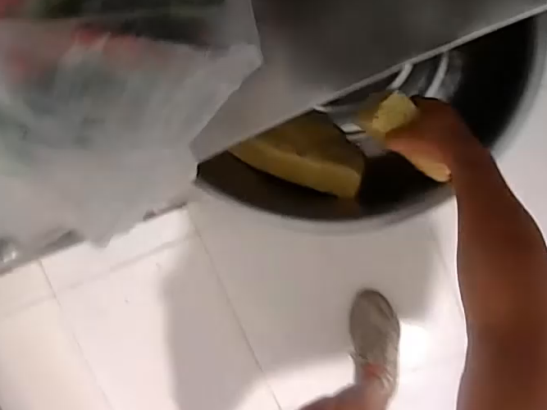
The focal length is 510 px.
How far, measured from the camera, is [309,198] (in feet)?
2.713

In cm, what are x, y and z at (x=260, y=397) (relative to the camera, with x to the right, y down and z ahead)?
(-3.1, 48.3, 120.5)

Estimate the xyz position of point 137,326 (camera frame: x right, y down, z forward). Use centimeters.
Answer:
(-34.9, 31.0, 123.9)

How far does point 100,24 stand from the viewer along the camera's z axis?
340 mm

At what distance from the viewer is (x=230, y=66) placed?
1.187 ft

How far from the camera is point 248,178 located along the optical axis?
0.854 m

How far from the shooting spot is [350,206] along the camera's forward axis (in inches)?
31.41

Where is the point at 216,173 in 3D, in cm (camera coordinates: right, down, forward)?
(-10.0, -5.5, 88.0)

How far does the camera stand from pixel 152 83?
0.340 meters

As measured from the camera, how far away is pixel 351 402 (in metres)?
0.723

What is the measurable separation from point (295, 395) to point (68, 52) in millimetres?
1055

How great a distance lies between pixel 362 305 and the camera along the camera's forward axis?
42.05 inches

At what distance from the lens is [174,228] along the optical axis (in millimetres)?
1159
